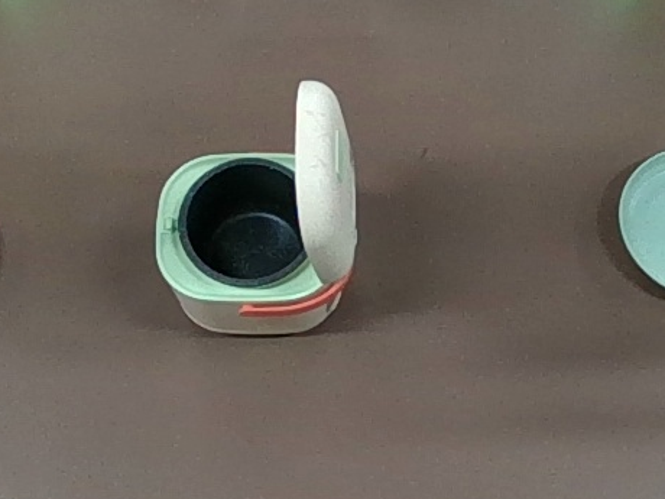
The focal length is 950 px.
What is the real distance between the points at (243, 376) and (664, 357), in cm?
48.5
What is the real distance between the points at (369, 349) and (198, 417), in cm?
21.1
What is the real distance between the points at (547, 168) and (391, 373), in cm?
33.1
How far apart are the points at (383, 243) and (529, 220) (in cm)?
18.1
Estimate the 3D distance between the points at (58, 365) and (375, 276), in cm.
38.7
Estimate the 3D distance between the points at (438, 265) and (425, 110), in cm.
21.4
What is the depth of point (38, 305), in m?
1.140
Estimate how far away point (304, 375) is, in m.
1.099
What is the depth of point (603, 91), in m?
1.224
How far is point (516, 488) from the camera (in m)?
1.050
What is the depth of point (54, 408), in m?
1.094
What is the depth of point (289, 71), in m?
1.240
